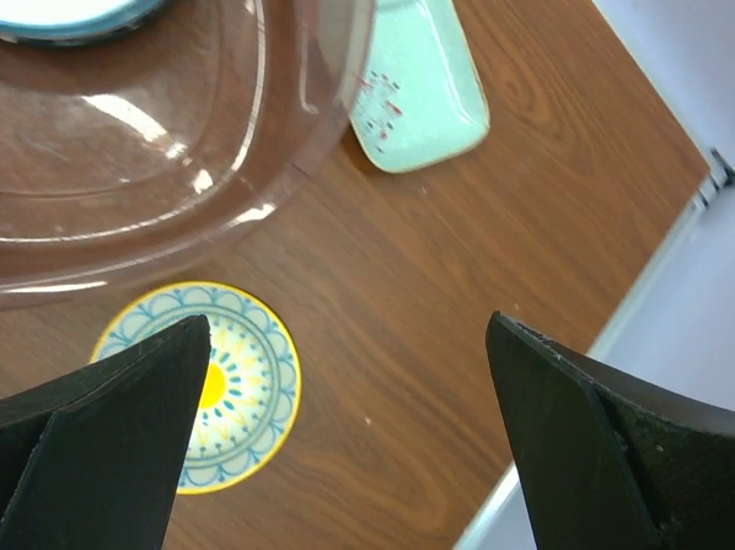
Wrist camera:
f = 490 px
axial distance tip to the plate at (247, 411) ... 4.8 centimeters
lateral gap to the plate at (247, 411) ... Left 6.8 centimeters
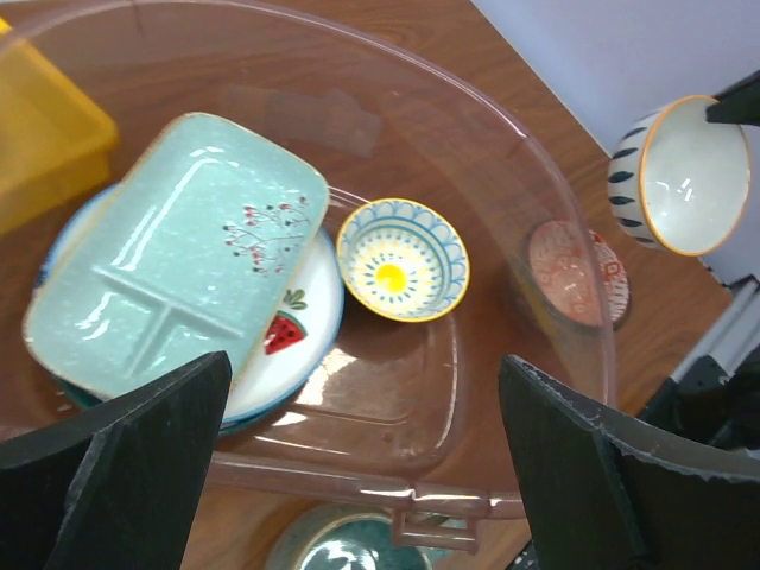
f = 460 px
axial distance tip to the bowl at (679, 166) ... 23.2 centimeters
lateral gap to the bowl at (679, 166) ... Right 24.2 centimeters
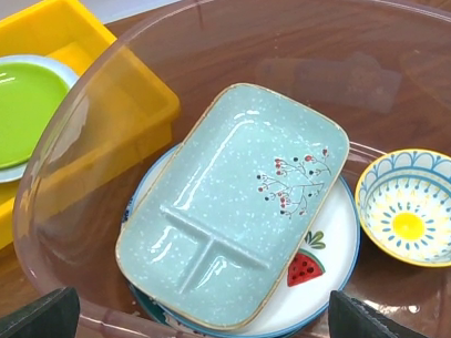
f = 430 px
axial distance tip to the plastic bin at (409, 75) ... 29.7 centimeters
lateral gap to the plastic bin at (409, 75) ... Right 18.4 centimeters
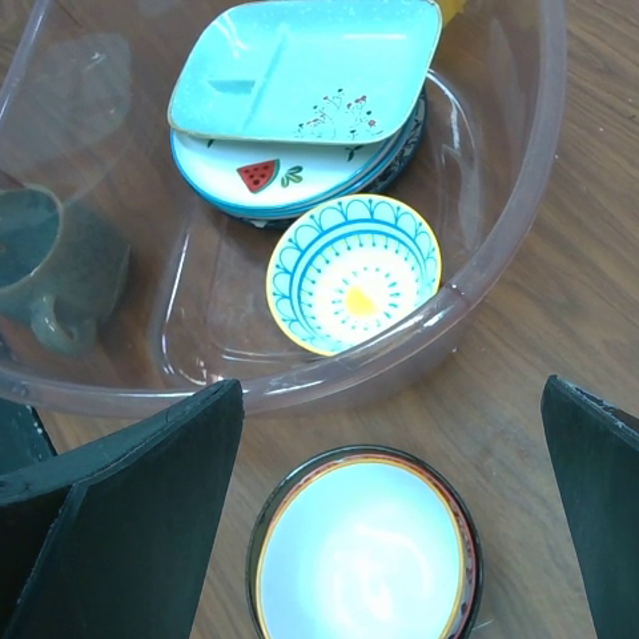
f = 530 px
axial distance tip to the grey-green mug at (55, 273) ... 18.4 centimeters
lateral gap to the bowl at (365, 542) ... Left 1.6 centimeters
